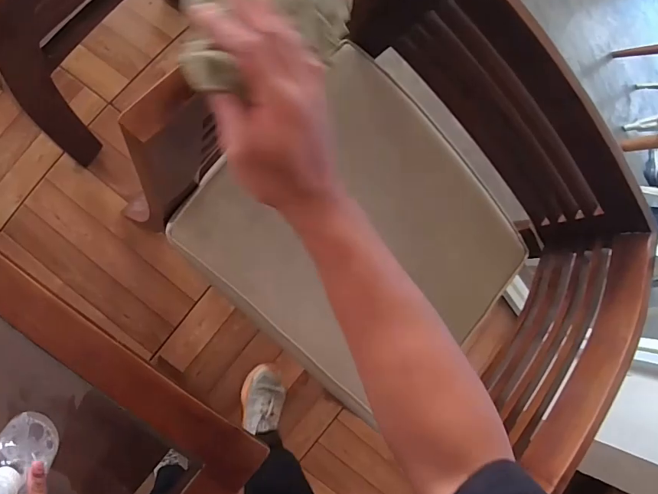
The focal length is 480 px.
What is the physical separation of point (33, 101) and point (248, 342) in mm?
742

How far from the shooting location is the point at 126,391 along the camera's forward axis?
52.6 cm

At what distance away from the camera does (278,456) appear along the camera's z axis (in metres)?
0.975

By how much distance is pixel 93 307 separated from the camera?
100.1 cm

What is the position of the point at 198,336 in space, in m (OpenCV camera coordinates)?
(-0.317, 0.219, 1.114)

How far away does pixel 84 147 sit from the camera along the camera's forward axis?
3.191 ft

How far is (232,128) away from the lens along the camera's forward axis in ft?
0.976

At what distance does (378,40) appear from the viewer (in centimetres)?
76.5

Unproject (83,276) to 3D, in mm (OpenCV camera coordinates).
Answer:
(-565, 59, 992)

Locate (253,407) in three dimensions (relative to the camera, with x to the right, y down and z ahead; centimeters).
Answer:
(-17.1, 37.9, 106.7)

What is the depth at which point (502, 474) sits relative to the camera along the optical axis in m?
0.279

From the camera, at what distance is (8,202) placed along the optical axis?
0.938 m

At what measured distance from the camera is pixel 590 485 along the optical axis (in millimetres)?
1350
